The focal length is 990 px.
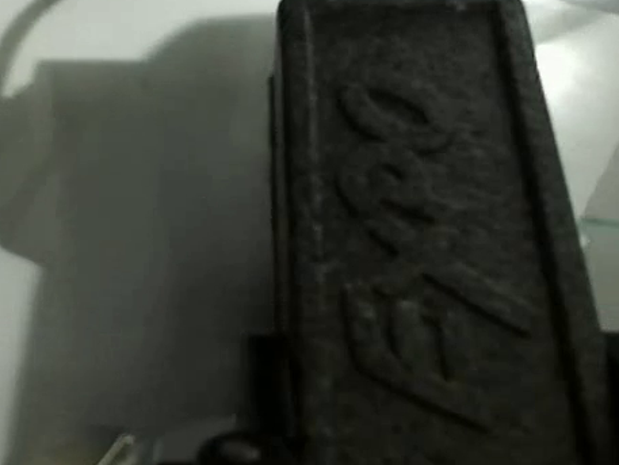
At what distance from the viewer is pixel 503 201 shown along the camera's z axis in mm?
167

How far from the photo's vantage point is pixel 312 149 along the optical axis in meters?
0.170

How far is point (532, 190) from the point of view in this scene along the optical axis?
16.7cm

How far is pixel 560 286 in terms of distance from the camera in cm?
15.3

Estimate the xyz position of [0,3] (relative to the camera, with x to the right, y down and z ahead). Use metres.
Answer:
(-0.090, -0.066, 0.290)

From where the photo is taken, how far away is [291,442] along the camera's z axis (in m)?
0.135

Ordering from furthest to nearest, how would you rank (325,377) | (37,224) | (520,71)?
(37,224), (520,71), (325,377)

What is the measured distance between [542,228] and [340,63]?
1.94 inches

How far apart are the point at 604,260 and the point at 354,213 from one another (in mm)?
102

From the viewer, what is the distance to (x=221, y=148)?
25.6 centimetres

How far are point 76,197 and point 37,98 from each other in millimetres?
39

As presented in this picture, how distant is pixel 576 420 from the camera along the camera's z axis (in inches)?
5.55

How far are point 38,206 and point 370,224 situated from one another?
10.5 cm

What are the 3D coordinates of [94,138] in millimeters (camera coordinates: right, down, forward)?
(-55, -24, 254)

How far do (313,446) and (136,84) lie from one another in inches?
6.26

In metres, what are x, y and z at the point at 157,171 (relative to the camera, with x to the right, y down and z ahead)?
(-0.038, -0.015, 0.248)

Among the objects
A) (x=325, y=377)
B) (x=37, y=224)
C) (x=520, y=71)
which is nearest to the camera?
(x=325, y=377)

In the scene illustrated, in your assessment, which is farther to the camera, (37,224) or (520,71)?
(37,224)

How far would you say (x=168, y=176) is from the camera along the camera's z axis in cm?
24.7

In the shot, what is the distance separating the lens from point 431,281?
15.5 cm

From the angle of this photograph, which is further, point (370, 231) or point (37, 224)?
point (37, 224)

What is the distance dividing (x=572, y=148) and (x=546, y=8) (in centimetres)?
7.4
